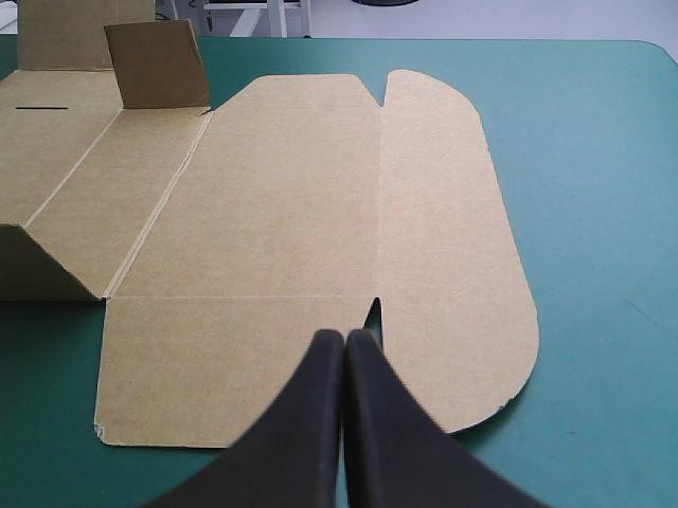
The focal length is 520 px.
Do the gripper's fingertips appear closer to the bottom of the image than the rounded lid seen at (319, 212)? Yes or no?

Yes.

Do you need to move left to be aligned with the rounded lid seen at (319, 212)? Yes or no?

Yes

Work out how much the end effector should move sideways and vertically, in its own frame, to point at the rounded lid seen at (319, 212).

1.7 centimetres left and 6.4 centimetres down.

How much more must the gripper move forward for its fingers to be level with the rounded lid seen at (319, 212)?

30.0 centimetres forward.

